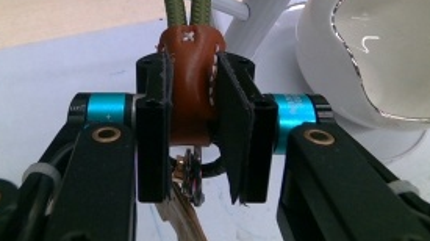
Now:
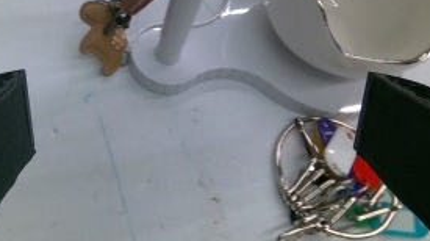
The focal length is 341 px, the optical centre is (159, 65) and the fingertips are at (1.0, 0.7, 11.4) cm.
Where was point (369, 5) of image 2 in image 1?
[398, 52]
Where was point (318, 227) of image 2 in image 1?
out of view
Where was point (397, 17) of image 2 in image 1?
[427, 66]
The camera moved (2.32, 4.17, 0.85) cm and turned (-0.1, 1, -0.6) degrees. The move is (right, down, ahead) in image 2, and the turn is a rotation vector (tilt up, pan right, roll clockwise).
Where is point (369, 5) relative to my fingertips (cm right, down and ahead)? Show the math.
Same point in image 1: (398, 52)
Lens distortion: small
Without the rotation = (398, 52) rotated by (0.1, -1, 0.6) degrees = (389, 54)
Parallax in y = 54 - 5 = 49 px
Pixels from centre = 54 - 65 = -11 px
Depth = (focal length * move down - pixels from centre * move ahead) / parallax = (341 * 4.17 - (-11) * 0.85) / 49 = (1421.97 - (-9.35)) / 49 = 1431.32 / 49 = 29.2 cm
Right of the camera: about 18.2 cm
Down from the camera: about -5.2 cm
Offset = (right, down, depth) - fingertips = (18.2, -5.2, 29.2) - (1.0, 0.7, 11.4) = (17.2, -5.9, 17.8) cm
Between the fingers? no
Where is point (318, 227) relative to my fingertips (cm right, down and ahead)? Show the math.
Same point in image 1: out of view, so can't triangulate
Depth by eye: about 22.4 cm
Right of the camera: about 10.5 cm
Down from the camera: about 10.8 cm
Offset = (right, down, depth) - fingertips = (10.5, 10.8, 22.4) - (1.0, 0.7, 11.4) = (9.5, 10.1, 11.0) cm
Between the fingers? no
